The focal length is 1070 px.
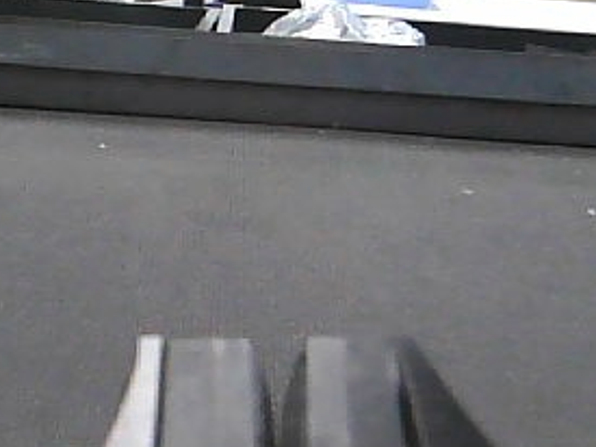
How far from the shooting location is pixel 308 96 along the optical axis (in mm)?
1008

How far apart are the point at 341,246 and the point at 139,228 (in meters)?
0.135

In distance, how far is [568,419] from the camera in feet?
1.707

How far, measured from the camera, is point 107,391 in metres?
0.511

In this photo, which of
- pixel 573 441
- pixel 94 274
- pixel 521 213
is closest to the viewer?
pixel 573 441

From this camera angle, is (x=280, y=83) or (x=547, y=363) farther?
(x=280, y=83)

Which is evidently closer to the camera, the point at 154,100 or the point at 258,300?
the point at 258,300

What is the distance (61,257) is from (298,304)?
15.3cm

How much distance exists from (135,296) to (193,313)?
39mm

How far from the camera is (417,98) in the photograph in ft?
3.315

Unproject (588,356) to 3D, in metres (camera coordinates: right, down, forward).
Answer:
(0.155, 0.071, 0.589)

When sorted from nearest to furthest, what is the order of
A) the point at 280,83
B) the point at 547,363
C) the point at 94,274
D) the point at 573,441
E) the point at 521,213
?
1. the point at 573,441
2. the point at 547,363
3. the point at 94,274
4. the point at 521,213
5. the point at 280,83

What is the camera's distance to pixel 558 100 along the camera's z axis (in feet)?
3.306

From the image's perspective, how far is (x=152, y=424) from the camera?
98 mm

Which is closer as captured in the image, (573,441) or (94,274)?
(573,441)

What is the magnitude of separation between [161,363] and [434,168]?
81.7cm

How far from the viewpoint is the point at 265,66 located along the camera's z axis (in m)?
0.994

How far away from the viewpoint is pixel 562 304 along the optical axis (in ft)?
2.146

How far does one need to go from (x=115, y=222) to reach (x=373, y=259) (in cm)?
17.6

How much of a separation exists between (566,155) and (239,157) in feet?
1.022

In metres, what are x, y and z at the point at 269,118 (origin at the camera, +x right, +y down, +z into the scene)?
(-0.027, -0.100, 1.013)

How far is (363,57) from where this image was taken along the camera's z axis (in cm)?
99.3

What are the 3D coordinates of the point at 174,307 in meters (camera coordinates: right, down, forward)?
(-0.070, 0.047, 0.609)
